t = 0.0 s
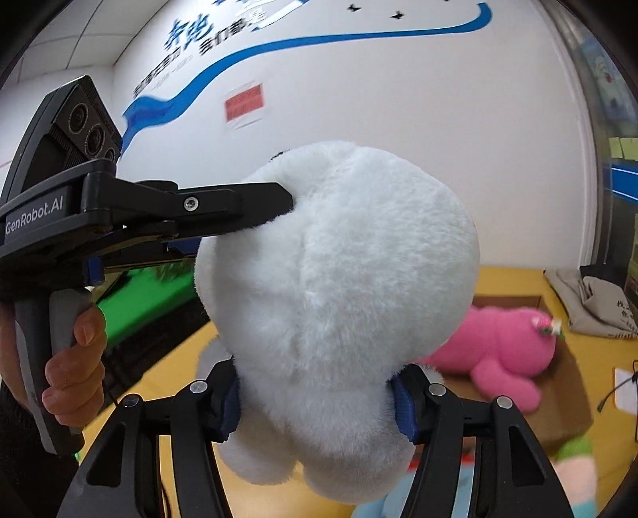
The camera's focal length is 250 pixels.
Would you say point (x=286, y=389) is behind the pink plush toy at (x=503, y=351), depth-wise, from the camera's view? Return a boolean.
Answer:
False
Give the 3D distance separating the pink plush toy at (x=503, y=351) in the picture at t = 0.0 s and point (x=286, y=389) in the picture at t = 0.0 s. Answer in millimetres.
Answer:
371 millimeters
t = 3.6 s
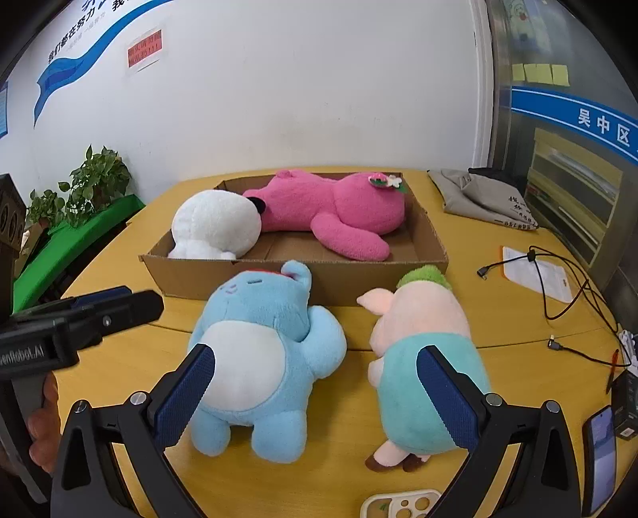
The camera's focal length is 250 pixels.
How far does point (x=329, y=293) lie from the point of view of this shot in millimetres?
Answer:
318 millimeters
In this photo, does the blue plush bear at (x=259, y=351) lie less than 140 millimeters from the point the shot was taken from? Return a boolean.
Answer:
False
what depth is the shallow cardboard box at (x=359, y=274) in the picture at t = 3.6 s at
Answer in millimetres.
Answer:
290 millimeters
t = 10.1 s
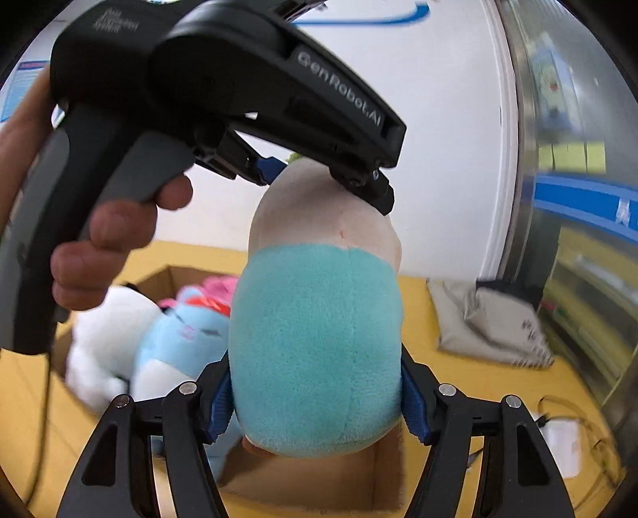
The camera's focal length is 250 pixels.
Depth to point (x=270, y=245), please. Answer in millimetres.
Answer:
97 millimeters
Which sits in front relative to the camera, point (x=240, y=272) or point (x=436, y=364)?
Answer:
Point (x=436, y=364)
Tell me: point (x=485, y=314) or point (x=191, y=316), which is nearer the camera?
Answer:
Point (x=191, y=316)
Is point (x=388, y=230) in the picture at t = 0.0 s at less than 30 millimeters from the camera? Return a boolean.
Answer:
False
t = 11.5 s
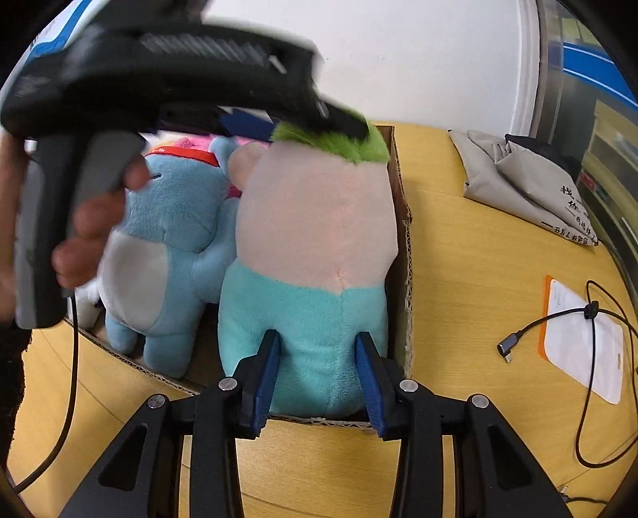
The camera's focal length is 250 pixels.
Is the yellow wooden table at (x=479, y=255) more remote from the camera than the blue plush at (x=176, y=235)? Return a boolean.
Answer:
True
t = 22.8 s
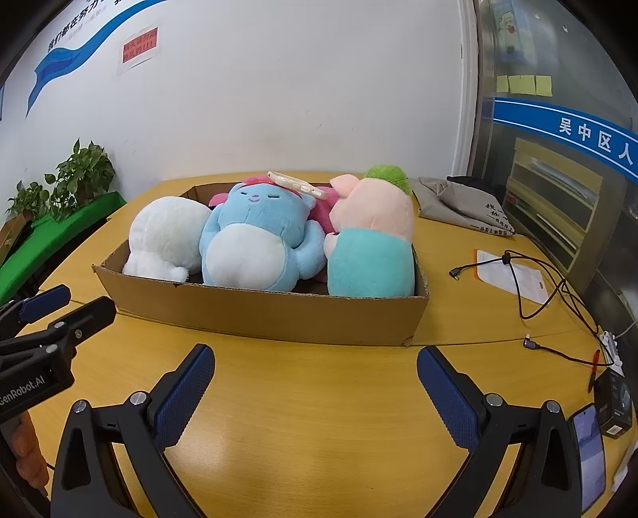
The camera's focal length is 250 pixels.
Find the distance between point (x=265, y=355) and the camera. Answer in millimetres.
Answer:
267 millimeters
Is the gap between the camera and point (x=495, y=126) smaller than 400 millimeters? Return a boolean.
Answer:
False
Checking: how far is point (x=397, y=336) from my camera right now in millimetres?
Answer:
264 millimeters
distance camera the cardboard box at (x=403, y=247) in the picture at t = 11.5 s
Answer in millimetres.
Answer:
145 millimeters
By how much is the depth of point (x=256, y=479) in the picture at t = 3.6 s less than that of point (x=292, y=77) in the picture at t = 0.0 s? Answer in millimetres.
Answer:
569 millimeters
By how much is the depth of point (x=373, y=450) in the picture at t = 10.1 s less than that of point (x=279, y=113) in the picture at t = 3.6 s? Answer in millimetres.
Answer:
546 millimeters
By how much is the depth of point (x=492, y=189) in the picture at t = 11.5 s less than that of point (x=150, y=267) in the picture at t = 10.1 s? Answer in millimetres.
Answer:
348 millimeters
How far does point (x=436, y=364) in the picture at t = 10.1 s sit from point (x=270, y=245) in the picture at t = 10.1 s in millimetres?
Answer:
395 millimeters
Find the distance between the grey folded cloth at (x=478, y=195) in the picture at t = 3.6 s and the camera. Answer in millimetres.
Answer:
521 millimeters
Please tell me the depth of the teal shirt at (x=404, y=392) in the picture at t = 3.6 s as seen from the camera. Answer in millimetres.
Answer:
154 millimeters
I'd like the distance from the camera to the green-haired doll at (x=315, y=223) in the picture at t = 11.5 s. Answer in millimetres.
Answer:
109 millimeters
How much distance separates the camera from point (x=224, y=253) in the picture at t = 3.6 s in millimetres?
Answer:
362 millimeters
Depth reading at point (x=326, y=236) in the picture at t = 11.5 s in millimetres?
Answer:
109 millimeters
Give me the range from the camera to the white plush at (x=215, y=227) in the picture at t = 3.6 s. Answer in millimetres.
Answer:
347 millimeters
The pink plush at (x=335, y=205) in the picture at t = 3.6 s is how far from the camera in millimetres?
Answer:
413 millimeters
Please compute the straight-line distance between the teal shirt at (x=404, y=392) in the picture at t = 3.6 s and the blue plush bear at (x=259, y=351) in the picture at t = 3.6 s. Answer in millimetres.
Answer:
117 millimeters
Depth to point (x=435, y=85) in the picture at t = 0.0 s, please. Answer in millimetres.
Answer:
555 millimeters
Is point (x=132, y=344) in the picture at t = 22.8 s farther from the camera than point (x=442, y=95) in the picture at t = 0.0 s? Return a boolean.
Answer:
False
